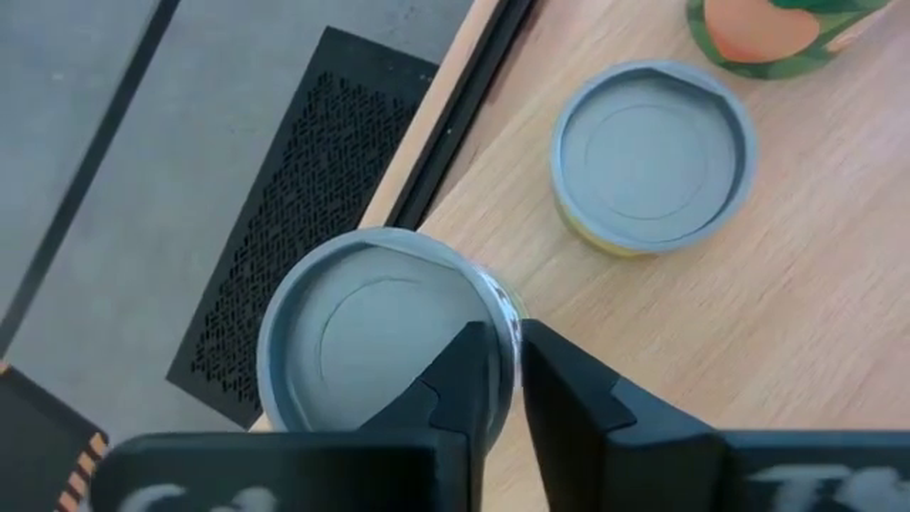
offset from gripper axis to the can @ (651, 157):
Right by 5.3 cm, up by 3.6 cm.
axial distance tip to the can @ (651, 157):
5.8 cm.
